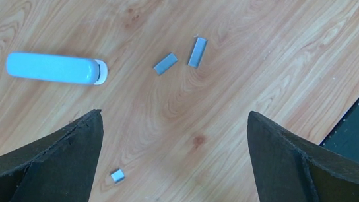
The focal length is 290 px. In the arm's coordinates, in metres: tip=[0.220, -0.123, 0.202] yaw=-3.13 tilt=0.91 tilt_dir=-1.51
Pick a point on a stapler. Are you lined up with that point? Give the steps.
Stapler: at (53, 67)
Spot straight below the gripper: (184, 100)
Offset right in the image ~ -0.137 m
Offset up in the image ~ 0.036 m
Image right, in the arm's axes = (cos(yaw), sin(yaw)) = (cos(-3.13), sin(-3.13)) = (-1.000, -0.012)
Image up, in the arm's axes = (-sin(yaw), cos(yaw)) = (0.012, -1.000)
Move = offset right * image right + offset up * image up = -0.137 * (-1.000, -0.012) + 0.036 * (0.012, -1.000) = (0.137, -0.034) m
Target = tip + move = (0.220, -0.123) + (0.137, -0.034) = (0.357, -0.157) m
Length of the move = sqrt(0.137**2 + (-0.034)**2) = 0.141 m
Lined up (within 0.02 m)? 0.141 >= 0.02, so no
